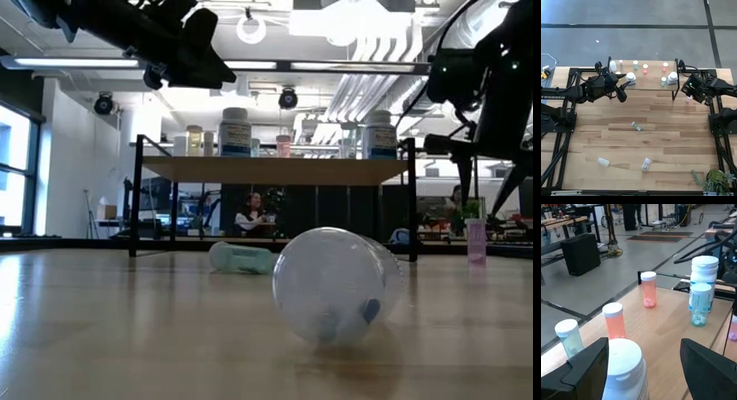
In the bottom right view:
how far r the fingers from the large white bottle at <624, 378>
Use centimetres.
3.7
